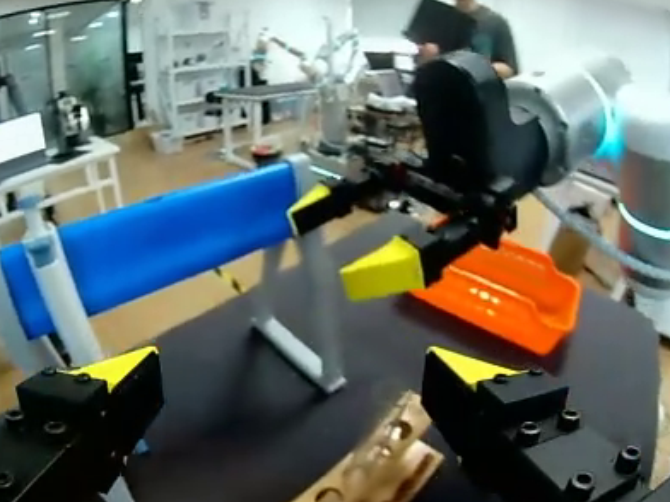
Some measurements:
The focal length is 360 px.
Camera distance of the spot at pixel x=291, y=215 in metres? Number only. 0.254
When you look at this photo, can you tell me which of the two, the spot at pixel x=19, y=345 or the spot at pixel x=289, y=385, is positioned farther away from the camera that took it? spot at pixel x=289, y=385
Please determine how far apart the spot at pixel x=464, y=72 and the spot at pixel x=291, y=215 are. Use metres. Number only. 0.151
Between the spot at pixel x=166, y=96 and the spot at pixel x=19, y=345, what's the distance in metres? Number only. 4.689
